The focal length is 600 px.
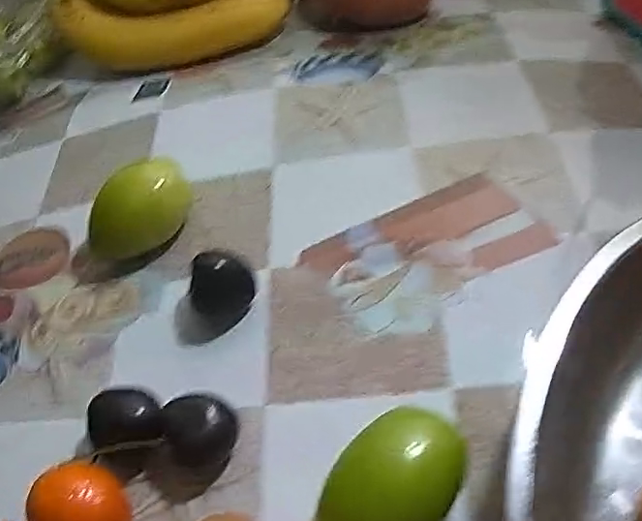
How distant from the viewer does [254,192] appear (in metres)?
0.28

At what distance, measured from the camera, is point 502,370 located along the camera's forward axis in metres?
0.20

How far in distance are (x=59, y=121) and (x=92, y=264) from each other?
13.8cm

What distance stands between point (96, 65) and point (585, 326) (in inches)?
14.66

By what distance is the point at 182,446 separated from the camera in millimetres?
186

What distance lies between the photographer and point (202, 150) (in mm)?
301

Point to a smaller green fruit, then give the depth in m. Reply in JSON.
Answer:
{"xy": [139, 207], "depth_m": 0.245}

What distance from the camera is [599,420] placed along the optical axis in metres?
0.18

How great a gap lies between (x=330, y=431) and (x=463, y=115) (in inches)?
6.66

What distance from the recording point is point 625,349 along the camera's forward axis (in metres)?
0.19

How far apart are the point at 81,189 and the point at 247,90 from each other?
10.7 centimetres

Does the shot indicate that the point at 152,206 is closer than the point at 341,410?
No

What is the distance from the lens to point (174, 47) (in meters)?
0.35

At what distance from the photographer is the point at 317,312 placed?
0.23 metres

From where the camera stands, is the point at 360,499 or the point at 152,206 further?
the point at 152,206

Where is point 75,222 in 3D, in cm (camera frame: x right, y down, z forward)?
(-12.8, -2.3, 29.2)

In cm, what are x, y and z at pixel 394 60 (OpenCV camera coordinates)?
(4.2, -11.3, 32.0)

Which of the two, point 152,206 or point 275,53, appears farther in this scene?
point 275,53
